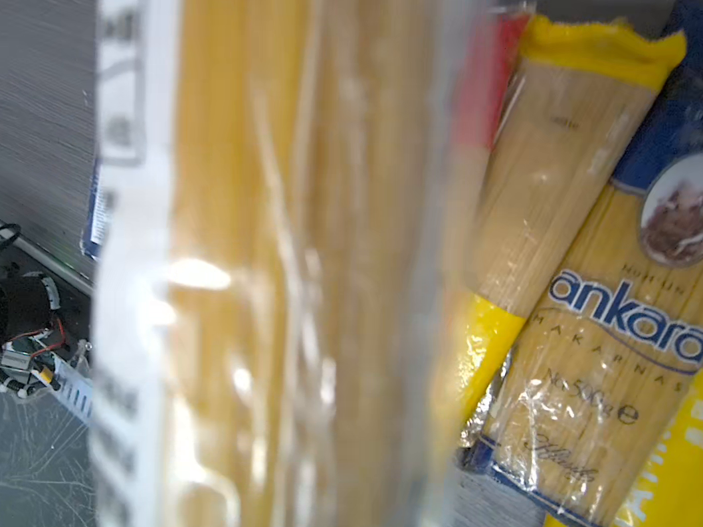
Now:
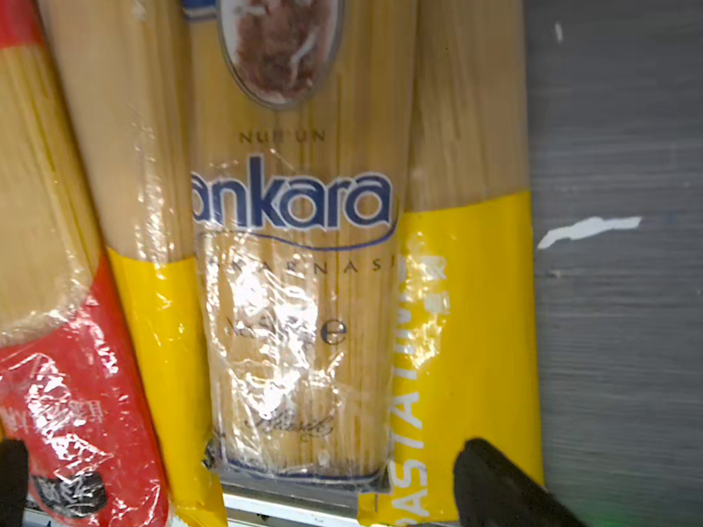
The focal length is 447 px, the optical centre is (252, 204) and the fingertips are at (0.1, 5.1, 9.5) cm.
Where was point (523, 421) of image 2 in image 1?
out of view
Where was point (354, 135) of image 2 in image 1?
[699, 301]
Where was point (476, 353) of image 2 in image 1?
out of view
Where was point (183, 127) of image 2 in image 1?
[572, 241]
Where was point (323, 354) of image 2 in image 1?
[612, 425]
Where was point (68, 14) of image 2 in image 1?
[533, 149]
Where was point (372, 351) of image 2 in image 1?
[646, 441]
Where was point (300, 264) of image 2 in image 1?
[624, 359]
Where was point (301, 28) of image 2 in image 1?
[697, 228]
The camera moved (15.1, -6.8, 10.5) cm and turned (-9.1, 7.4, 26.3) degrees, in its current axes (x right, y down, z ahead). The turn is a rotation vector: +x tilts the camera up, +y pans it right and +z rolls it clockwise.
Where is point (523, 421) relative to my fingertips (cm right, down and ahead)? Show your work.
Same point in image 1: out of view, so can't triangulate
Depth ≈ 17.9 cm
Right of the camera ≈ 10.9 cm
Down from the camera ≈ 8.1 cm
From the fingertips = (right, down, depth) - fingertips = (10.9, 8.1, 17.9) - (0.1, 5.1, 9.5) = (10.8, 3.0, 8.4) cm
Between the fingers? no
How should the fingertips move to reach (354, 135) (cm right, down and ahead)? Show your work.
Same point in image 1: (699, 301)
Lens distortion: small
Corrected for the turn = (699, 301) rotated by (9.1, -7.4, -26.3) degrees = (584, 50)
Disparity in x = 584 - 354 = 230 px
Pixels from centre = 584 - 252 = 332 px
Depth = (focal length × move right - pixels from centre × move ahead) / disparity = (447 × 15.1 - 332 × 10.5) / 230 = (6749.7 - 3486) / 230 = 3263.7 / 230 = 14.2 cm
Right of the camera ≈ 3.3 cm
Down from the camera ≈ -2.0 cm
From the fingertips = (right, down, depth) - fingertips = (3.3, -2.0, 14.2) - (0.1, 5.1, 9.5) = (3.2, -7.1, 4.7) cm
Between the fingers? no
